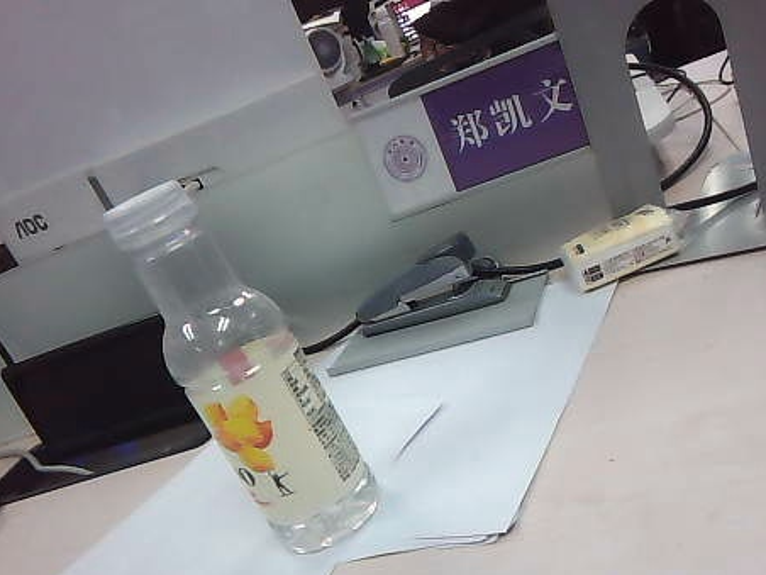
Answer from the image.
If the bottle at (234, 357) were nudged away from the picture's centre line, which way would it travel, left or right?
Left.
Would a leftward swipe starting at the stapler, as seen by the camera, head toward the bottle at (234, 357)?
Yes.
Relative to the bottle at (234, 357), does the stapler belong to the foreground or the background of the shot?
The background.
